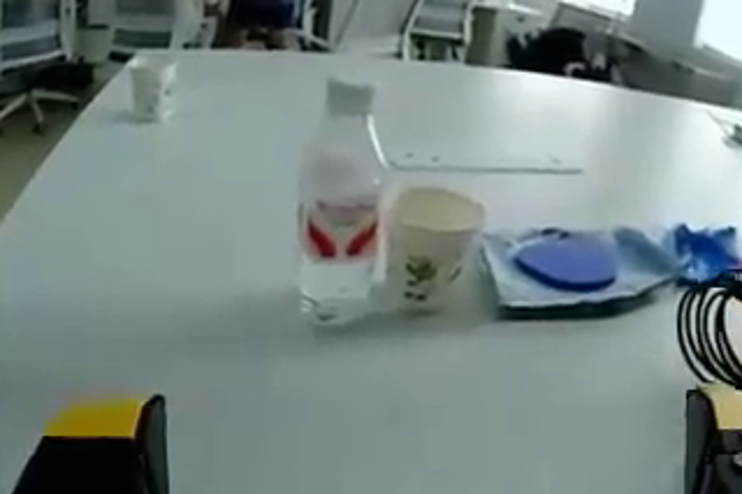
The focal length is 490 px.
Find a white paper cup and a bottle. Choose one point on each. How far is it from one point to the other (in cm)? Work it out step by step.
White paper cup: at (434, 221), depth ≈ 35.6 cm
Bottle: at (342, 198), depth ≈ 29.9 cm
Difference across the image ≈ 6.2 cm
Depth difference = 35.6 - 29.9 = 5.7 cm
Straight-line distance = √(difference across the image² + depth difference²) = √(6.2² + 5.7²) = 8.4 cm
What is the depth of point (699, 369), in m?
0.346
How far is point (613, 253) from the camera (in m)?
0.479
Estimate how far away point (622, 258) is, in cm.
47.8
